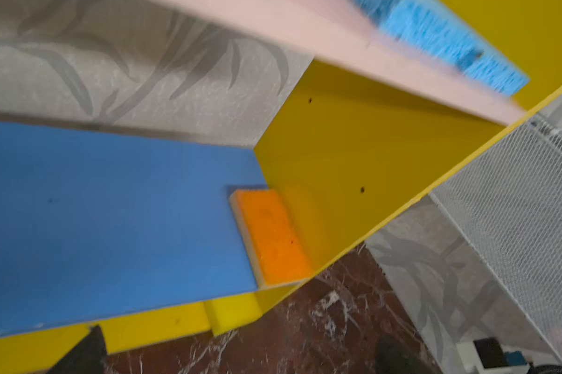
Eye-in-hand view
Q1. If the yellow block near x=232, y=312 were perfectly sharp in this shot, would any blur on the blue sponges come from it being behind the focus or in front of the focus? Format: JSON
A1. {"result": "in front of the focus"}

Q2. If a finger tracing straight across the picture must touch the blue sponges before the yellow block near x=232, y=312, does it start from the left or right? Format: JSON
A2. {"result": "right"}

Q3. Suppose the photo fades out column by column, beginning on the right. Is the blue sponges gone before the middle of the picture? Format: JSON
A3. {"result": "yes"}

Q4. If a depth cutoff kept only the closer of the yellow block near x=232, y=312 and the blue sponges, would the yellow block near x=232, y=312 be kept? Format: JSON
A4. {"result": "no"}

